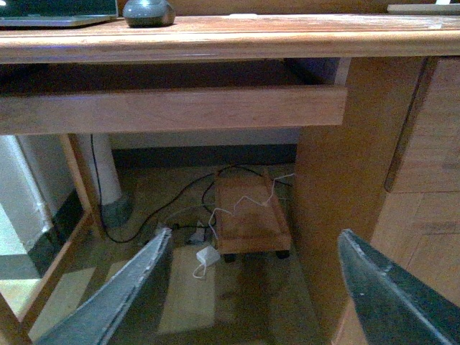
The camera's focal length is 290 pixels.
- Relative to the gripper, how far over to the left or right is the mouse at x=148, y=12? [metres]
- left: 0.113 m
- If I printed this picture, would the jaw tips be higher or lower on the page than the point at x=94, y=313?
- higher
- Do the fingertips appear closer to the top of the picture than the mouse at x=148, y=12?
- no
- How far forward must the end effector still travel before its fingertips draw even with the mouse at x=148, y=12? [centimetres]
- 34.0 cm
